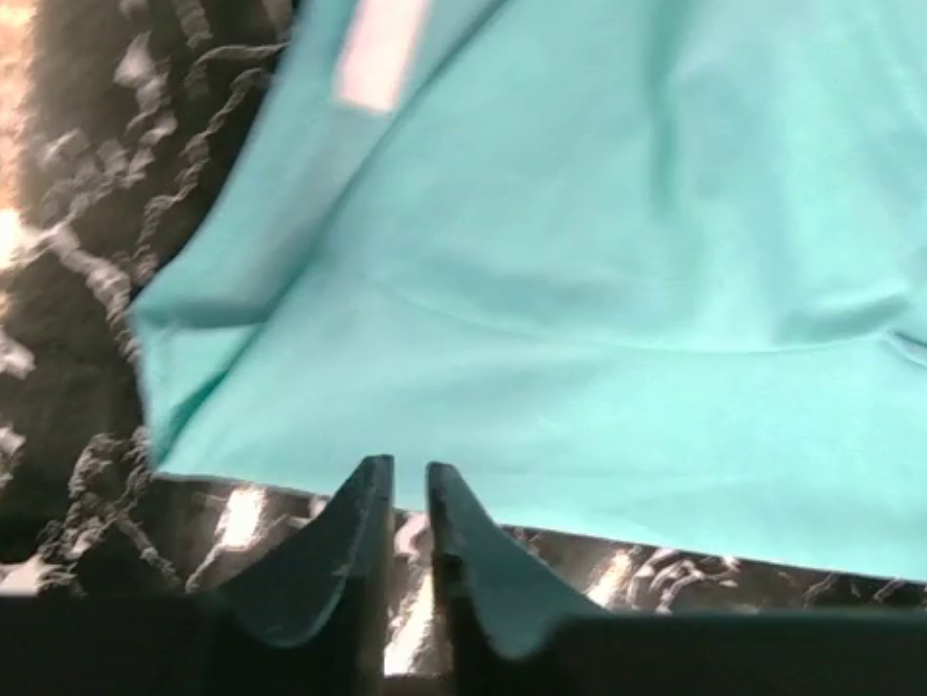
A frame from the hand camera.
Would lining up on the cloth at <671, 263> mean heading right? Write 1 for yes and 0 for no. 1
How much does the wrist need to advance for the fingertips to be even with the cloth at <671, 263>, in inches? roughly 3.3 in
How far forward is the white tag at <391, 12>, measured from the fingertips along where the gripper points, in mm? roughly 88 mm
